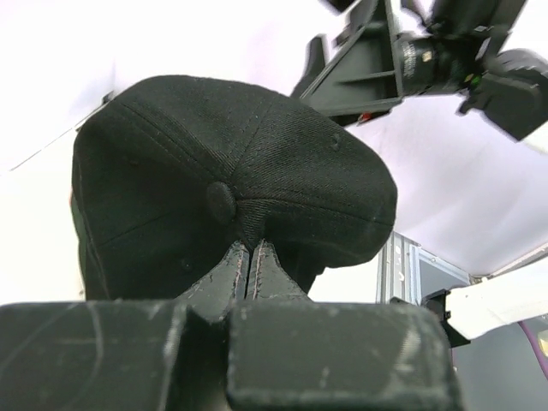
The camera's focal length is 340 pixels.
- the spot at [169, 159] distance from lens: 0.146 meters.
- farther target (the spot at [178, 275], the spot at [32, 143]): The spot at [32, 143].
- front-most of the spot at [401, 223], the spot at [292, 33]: The spot at [292, 33].
